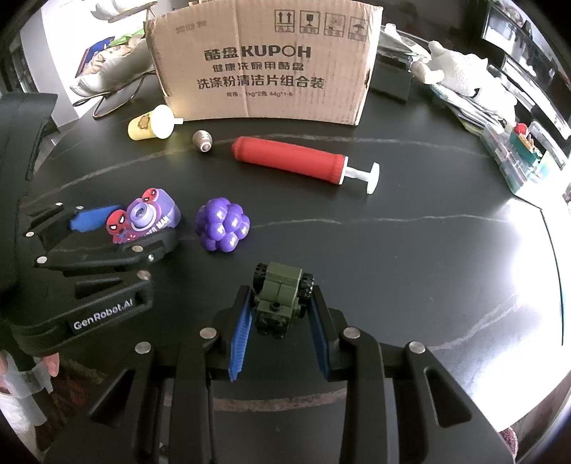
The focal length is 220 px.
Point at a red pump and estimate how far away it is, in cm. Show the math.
Location: (293, 158)
Edge pixels: (302, 175), (309, 147)
Apparent size = √((309 - 302)² + (175 - 147)²) = 29 px
Real size ≈ 2.4 cm
Depth = focal length × real size / apparent size = 220 × 2.4 / 29 = 18.2 cm
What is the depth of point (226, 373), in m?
0.060
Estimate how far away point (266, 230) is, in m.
0.164
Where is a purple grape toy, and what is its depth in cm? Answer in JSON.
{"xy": [223, 225], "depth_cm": 14.3}
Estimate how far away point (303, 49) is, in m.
0.149
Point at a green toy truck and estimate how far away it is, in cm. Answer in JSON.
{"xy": [281, 296], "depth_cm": 9.8}
